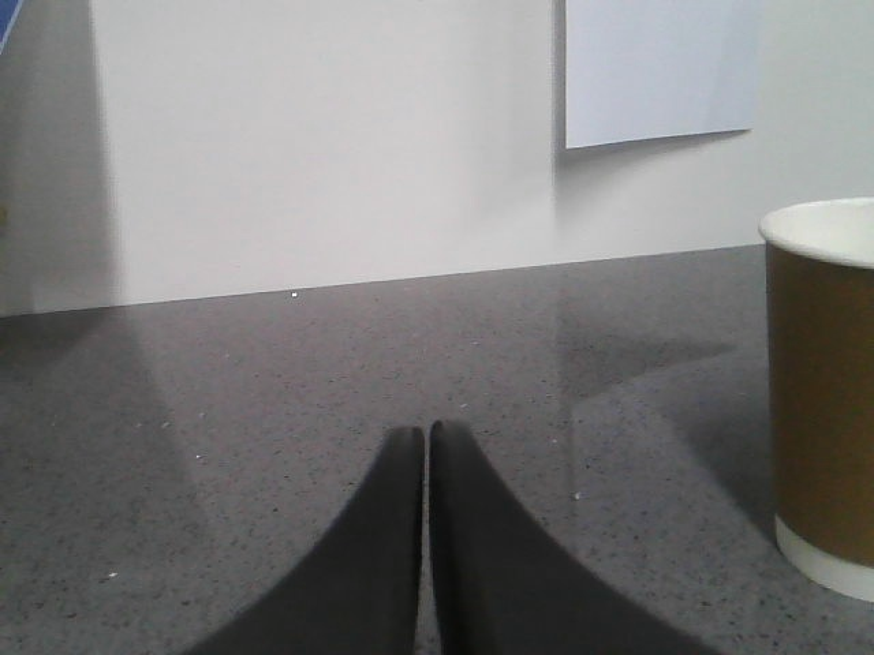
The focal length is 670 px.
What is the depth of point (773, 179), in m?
0.652
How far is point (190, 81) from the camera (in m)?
0.599
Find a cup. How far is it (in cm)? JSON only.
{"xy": [822, 410], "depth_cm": 23.2}
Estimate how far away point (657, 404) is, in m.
0.385
